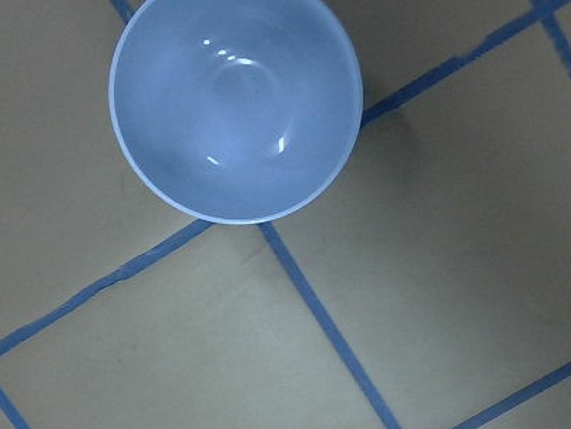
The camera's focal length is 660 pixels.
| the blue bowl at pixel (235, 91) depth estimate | 18 in |
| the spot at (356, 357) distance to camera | 19 in |
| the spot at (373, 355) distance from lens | 19 in |
